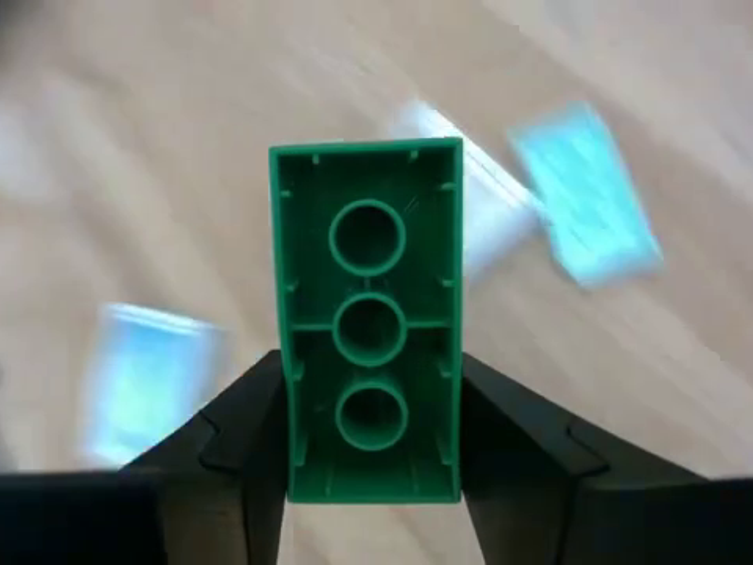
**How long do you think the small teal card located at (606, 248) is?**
0.071m

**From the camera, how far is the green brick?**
0.092m

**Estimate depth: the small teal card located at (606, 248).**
0.196m

